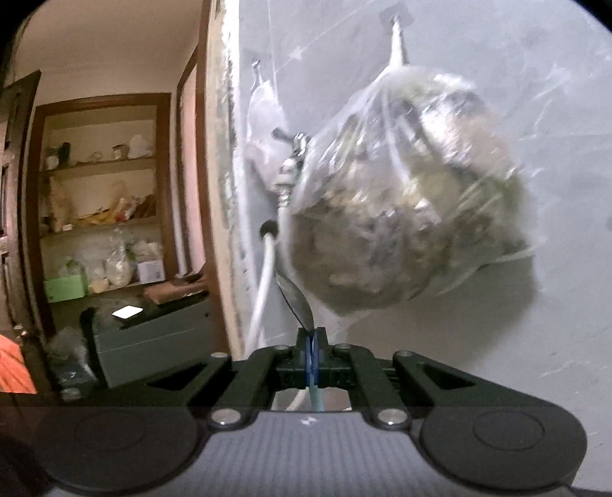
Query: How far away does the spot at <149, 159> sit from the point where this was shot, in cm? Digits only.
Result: 145.4
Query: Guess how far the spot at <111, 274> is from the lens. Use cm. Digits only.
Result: 132.5
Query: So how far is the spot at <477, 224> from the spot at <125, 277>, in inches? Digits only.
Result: 65.7
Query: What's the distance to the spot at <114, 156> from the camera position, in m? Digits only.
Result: 1.321
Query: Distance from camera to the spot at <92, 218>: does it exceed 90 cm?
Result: yes
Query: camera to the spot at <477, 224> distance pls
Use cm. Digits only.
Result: 18.3
